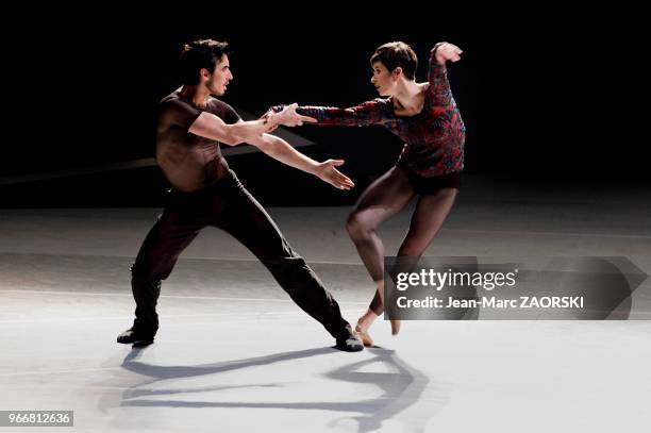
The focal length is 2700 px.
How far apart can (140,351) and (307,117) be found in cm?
162

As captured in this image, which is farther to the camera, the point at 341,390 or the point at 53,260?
the point at 53,260

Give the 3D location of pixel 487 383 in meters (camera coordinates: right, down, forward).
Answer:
(0.80, 0.83, 13.37)

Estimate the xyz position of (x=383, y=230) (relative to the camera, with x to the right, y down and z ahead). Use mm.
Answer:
(553, 132, 25750)

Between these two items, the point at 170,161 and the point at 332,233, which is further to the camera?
the point at 332,233

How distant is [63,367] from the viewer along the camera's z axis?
548 inches

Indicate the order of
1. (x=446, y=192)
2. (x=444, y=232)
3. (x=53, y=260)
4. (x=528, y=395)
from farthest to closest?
(x=444, y=232) > (x=53, y=260) > (x=446, y=192) > (x=528, y=395)

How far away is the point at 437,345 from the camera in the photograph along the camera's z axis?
15.2 meters

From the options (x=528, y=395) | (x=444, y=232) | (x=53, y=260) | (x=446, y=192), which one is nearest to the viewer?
(x=528, y=395)

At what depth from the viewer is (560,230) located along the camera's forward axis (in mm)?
25516

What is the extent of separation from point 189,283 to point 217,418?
737cm

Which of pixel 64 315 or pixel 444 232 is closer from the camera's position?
pixel 64 315

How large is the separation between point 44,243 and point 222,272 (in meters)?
3.27

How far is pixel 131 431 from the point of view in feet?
37.5

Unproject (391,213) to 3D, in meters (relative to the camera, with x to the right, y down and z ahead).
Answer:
(0.38, -0.02, 15.41)

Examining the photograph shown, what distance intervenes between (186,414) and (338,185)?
2.67 m

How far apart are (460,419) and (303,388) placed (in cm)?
135

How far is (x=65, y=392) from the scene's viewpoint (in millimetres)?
12836

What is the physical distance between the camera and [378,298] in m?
15.4

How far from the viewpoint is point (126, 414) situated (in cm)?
1205

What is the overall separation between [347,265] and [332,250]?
1647 mm

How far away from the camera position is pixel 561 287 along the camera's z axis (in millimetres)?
19094

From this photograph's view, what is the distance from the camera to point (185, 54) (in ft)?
47.3
